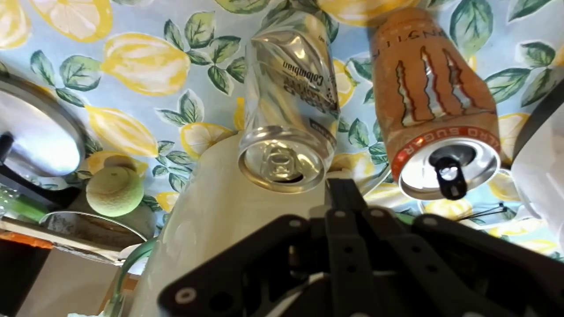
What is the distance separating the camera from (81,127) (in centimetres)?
39.4

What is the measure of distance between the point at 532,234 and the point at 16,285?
0.801 m

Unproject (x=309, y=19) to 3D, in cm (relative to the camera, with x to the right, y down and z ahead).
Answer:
(2.1, -11.4, 26.1)

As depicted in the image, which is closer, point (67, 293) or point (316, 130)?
point (316, 130)

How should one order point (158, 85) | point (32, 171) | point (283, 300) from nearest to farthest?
1. point (283, 300)
2. point (158, 85)
3. point (32, 171)

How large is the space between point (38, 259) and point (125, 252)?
0.201 meters

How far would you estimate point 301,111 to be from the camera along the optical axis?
20.2cm

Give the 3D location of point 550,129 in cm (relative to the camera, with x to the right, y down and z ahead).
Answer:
(24.4, -2.9, 29.6)

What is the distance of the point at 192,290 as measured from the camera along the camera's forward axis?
87 mm

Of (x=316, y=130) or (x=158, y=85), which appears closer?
(x=316, y=130)

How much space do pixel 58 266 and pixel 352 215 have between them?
5.604 feet

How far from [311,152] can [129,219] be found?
38.1 centimetres

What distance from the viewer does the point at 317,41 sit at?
0.253 metres

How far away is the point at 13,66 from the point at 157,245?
237 millimetres

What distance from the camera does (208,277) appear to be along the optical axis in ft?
0.304

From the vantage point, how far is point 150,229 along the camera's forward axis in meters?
0.509

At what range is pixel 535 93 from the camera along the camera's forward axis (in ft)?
1.010

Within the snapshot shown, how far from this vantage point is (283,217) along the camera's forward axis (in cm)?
12.3

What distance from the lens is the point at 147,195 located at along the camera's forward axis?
0.493 m

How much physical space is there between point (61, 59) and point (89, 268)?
143.4 cm

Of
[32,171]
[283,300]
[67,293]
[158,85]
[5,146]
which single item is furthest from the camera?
[67,293]

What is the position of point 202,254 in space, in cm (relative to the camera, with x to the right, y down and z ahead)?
(-6.8, 7.8, 27.1)

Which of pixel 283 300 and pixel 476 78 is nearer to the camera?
pixel 283 300
